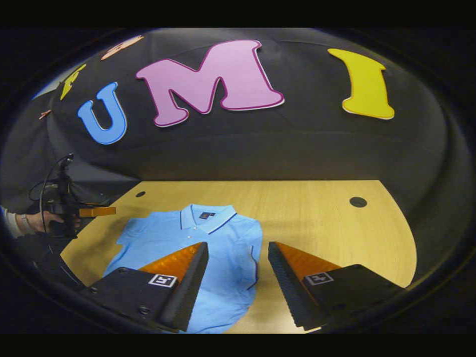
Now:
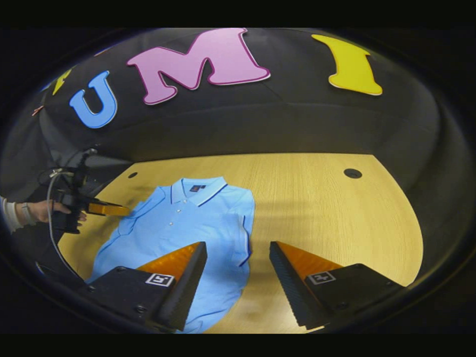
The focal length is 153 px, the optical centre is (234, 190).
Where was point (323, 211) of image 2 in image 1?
[327, 241]
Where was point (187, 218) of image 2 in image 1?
hidden
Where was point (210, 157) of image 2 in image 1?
[220, 181]
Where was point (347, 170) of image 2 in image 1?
[353, 199]
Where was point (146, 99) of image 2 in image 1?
[157, 120]
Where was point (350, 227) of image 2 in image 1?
[350, 254]
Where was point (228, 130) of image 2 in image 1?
[238, 156]
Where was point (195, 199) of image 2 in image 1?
[205, 226]
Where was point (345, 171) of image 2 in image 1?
[351, 199]
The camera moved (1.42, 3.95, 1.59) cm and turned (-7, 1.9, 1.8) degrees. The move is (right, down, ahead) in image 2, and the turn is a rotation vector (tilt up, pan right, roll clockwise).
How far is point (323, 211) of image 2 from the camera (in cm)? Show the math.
Match in image 1: (327, 241)
Lens distortion: too large to triangulate
Depth by eye ≈ 29.6 cm
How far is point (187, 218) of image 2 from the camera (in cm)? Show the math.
Match in image 1: hidden, so can't triangulate
Depth by eye ≈ 35.1 cm
